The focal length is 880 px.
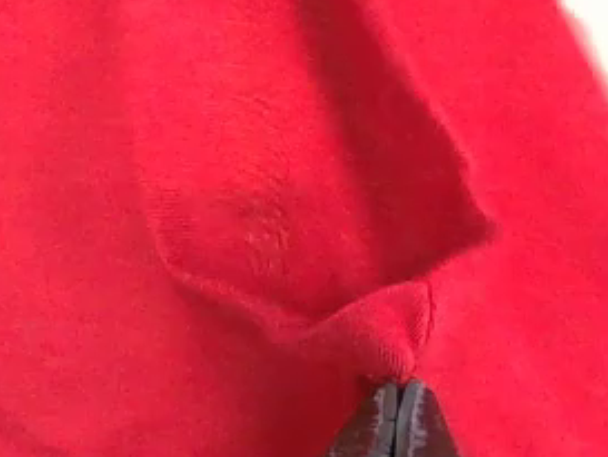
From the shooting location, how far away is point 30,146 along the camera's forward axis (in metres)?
0.18

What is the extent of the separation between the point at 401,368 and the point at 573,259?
6.0 cm

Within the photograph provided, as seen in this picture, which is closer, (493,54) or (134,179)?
(134,179)

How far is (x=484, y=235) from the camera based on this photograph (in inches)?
7.92

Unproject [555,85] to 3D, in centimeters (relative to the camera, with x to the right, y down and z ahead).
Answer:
(6.1, -3.5, 21.1)

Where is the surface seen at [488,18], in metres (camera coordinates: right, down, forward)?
(0.043, -0.048, 0.202)

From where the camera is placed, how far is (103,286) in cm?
18.3

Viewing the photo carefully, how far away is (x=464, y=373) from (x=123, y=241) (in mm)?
85

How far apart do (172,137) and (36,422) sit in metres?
0.06

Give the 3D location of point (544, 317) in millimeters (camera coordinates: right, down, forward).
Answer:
(61, 23, 217)

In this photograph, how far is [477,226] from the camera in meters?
0.20

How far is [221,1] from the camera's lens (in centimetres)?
18.1

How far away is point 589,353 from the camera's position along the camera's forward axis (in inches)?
8.81

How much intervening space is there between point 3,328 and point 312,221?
2.56 inches

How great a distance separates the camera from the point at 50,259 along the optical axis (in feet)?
0.59

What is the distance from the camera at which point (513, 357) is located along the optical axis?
213 mm

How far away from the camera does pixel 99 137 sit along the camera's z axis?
17.9cm

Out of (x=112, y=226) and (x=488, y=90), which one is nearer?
(x=112, y=226)

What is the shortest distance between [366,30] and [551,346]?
92 millimetres

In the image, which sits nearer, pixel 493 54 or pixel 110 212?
pixel 110 212

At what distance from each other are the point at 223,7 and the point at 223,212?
4.1 centimetres
